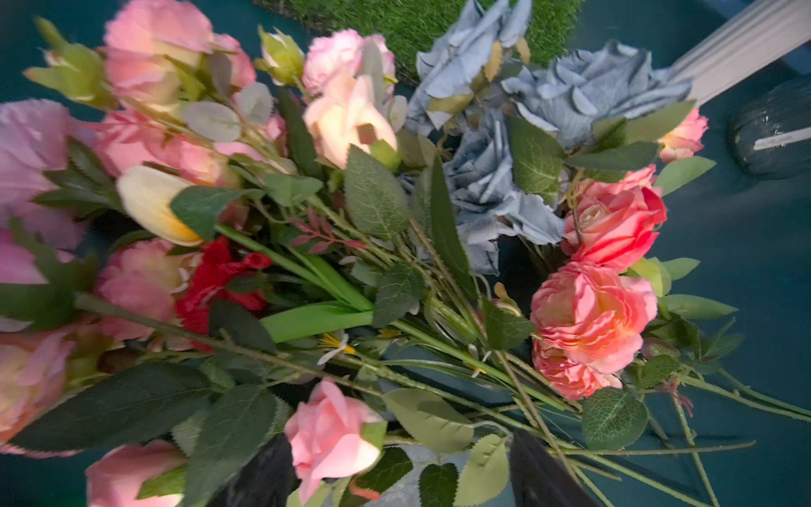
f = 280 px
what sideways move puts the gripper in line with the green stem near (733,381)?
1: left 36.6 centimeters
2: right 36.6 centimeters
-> 2
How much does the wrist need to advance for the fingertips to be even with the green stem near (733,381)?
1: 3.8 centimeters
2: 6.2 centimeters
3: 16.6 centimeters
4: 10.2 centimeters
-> 3
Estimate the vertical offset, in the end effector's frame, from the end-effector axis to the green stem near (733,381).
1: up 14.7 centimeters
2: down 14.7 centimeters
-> 2
